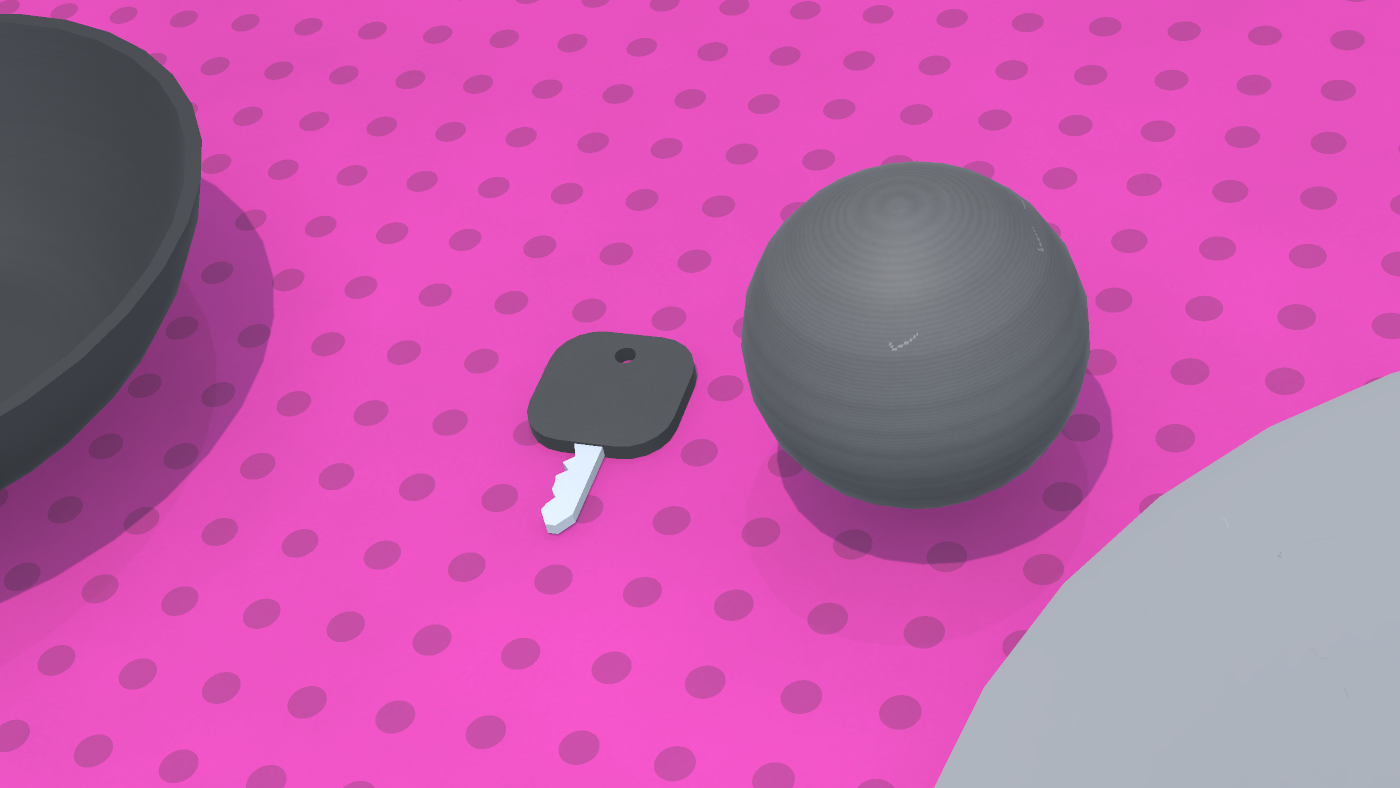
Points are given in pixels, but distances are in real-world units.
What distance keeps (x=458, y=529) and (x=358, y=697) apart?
0.04 meters

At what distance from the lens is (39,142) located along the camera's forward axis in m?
0.46

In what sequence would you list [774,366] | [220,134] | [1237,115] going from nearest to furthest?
[774,366], [1237,115], [220,134]

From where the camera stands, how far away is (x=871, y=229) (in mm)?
351

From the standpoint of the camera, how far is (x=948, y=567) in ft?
1.23

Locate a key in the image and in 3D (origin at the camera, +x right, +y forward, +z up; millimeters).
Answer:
(606, 408), at (-17, 409, -3)

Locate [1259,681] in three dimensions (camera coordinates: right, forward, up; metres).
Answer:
(0.082, 0.334, -0.042)

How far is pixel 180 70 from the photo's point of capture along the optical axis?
51.1cm

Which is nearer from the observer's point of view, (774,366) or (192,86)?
(774,366)

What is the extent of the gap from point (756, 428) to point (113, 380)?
0.371ft

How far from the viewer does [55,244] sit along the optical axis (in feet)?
1.51

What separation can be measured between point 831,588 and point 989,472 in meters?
0.04

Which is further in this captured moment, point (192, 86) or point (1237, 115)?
point (192, 86)

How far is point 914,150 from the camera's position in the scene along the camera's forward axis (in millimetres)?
451

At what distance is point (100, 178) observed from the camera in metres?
0.46

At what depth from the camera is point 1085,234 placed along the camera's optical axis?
16.78 inches

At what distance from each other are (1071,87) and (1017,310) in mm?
122

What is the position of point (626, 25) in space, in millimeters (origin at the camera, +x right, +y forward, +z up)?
(-16, 496, 80)
